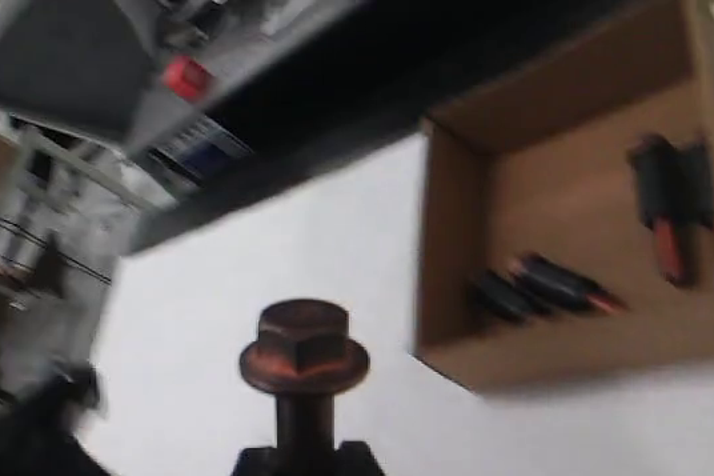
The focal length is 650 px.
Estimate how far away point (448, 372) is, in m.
0.34
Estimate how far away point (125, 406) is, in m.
0.68
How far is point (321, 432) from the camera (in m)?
0.10
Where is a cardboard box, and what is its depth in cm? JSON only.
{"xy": [529, 174], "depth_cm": 38.4}
